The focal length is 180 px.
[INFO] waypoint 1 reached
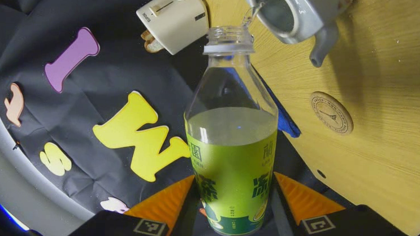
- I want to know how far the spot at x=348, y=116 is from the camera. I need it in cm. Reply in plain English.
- Depth: 20.6 centimeters.
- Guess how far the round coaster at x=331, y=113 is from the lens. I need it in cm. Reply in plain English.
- Roughly 24.4 centimeters from the viewpoint.
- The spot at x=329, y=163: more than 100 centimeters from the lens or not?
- nope
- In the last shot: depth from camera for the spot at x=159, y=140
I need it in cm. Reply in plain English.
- Close to 64.8 centimeters.
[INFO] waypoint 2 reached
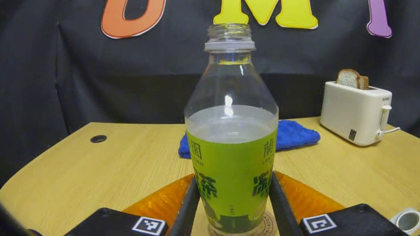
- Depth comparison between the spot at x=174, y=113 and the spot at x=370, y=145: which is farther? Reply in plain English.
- The spot at x=174, y=113 is more distant.
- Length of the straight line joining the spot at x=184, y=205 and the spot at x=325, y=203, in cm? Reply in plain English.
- 8.7 centimeters or so.
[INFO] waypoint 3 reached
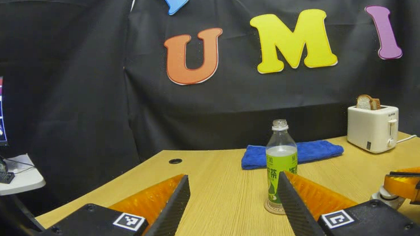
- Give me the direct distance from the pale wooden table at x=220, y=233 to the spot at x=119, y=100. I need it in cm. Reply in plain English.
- I'd say 81.8 centimeters.
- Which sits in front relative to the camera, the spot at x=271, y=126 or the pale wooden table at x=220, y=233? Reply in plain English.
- I'd say the pale wooden table at x=220, y=233.
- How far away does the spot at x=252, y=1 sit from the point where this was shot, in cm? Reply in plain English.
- 62.3 centimeters.
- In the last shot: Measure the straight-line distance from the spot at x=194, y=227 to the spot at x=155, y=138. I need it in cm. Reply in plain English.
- I'd say 62.9 centimeters.
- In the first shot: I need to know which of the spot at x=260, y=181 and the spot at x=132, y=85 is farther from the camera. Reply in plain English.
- Probably the spot at x=132, y=85.
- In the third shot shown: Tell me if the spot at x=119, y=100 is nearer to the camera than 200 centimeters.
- yep
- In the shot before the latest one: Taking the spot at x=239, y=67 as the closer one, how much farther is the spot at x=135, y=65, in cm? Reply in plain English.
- 41.0 centimeters, approximately.
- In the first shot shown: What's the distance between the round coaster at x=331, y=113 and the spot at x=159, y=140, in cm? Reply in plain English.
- Best guess: 56.5 centimeters.
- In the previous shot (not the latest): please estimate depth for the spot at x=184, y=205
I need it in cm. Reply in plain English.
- Approximately 10.1 centimeters.
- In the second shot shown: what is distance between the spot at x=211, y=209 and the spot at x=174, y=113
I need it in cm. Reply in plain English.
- Approximately 45.4 centimeters.
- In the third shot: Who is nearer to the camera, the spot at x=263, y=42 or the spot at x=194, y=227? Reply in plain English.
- The spot at x=194, y=227 is closer to the camera.
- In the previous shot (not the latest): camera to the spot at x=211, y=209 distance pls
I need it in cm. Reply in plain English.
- Looks like 12.4 centimeters.
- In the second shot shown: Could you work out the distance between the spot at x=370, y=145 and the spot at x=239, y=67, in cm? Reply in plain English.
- 45.9 centimeters or so.
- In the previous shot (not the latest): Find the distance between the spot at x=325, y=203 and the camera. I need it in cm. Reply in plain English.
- That's 8.2 centimeters.
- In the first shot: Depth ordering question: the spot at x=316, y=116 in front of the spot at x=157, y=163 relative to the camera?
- yep
